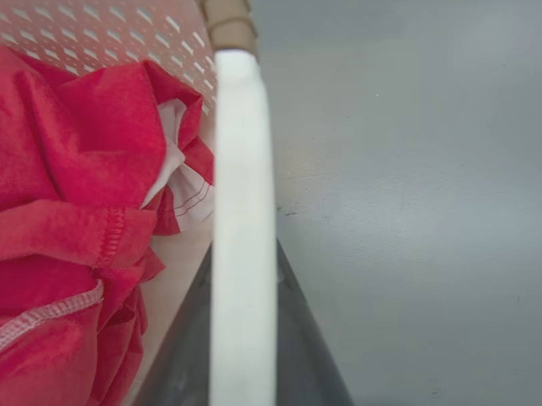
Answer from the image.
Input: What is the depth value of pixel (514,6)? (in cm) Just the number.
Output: 34.8
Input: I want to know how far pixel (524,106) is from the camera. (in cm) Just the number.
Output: 32.6
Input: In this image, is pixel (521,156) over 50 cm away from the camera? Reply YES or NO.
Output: NO
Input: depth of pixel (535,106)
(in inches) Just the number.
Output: 12.8
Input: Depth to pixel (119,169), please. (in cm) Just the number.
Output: 13.4
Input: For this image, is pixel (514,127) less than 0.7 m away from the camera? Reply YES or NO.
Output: YES
